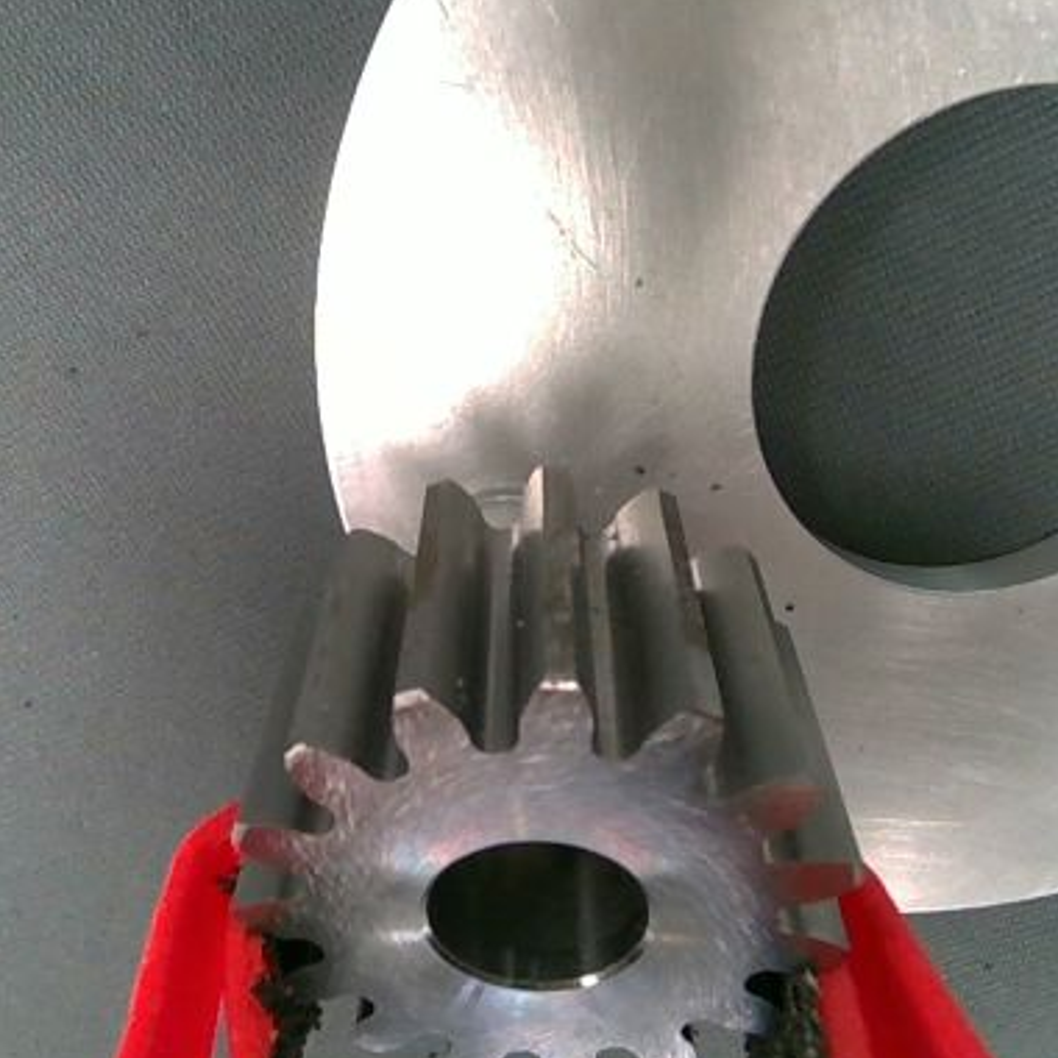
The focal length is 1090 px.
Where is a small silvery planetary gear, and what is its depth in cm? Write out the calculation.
Location: (541, 814)
Opposite edges: (279, 727), (852, 845)
Size in pixels = √((852 - 279)² + (845 - 727)²) = 585 px
True size ≈ 3.9 cm
Depth = focal length × true size / size in pixels = 1090 × 3.9 / 585 = 7.3 cm
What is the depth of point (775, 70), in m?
0.094
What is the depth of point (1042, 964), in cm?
14.5
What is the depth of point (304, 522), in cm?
11.9
